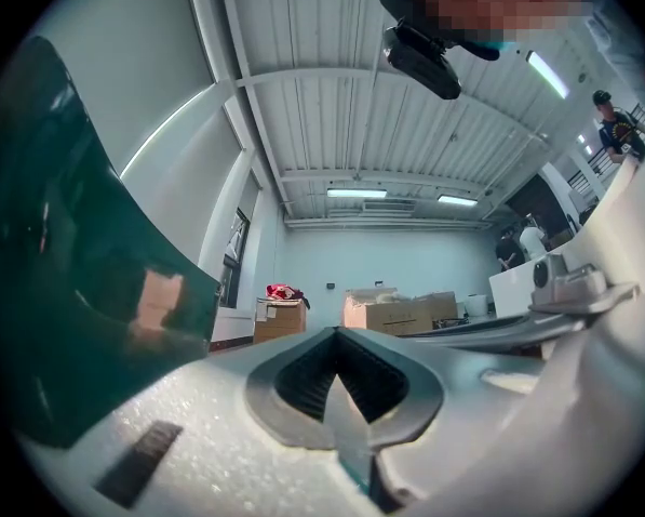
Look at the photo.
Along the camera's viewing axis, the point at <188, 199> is 122.6cm out.
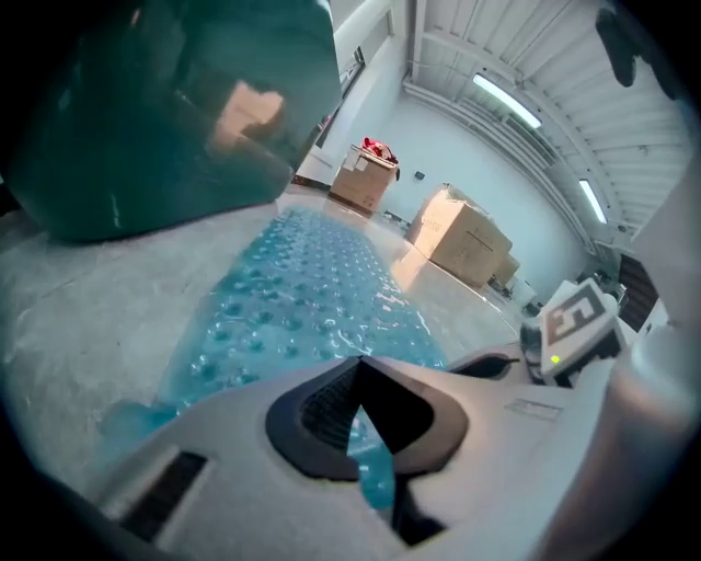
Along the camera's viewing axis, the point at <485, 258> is 103.5cm out.
